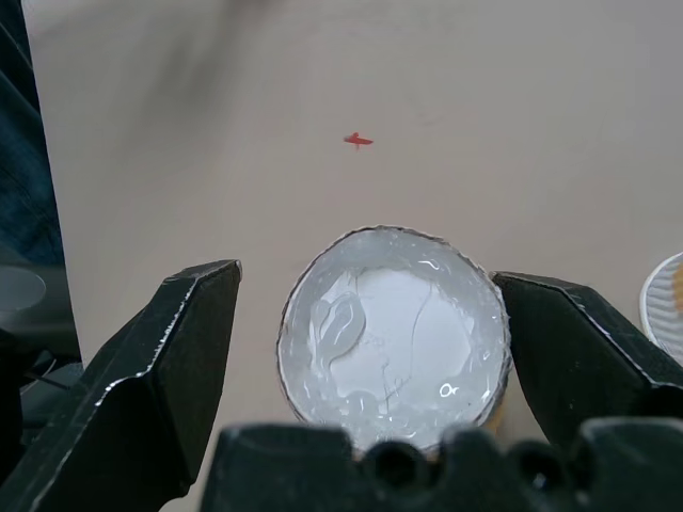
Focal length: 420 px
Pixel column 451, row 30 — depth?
28.5 cm
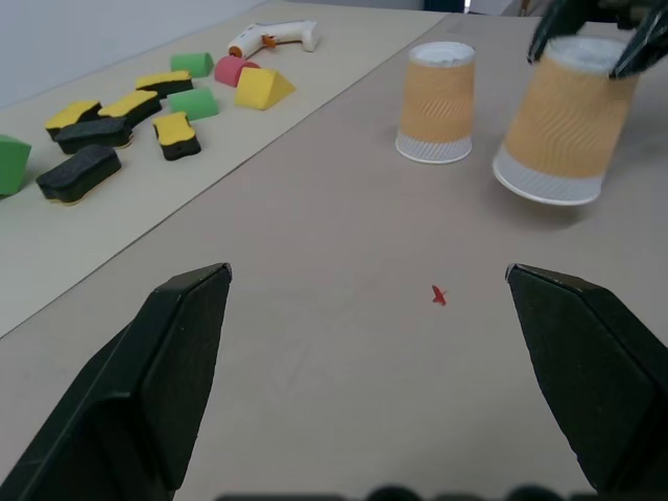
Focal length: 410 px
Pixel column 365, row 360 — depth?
22.1 cm
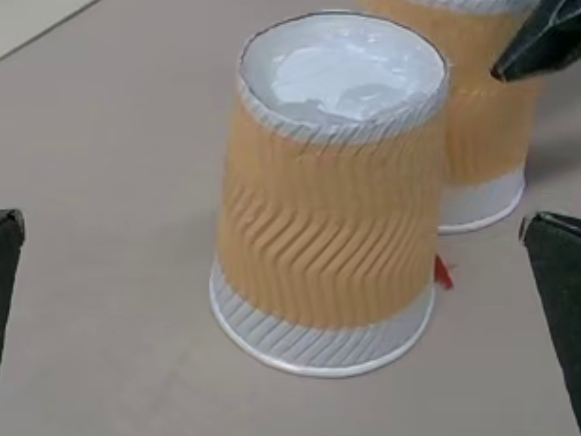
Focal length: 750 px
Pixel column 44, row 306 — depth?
23.7 cm
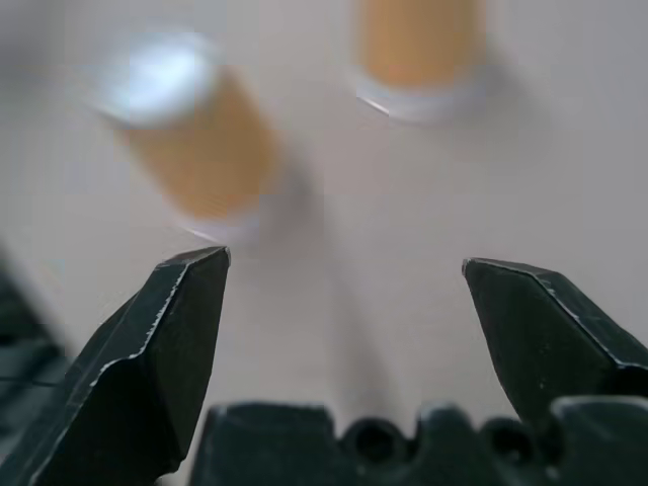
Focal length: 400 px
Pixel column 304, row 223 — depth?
20.0 cm
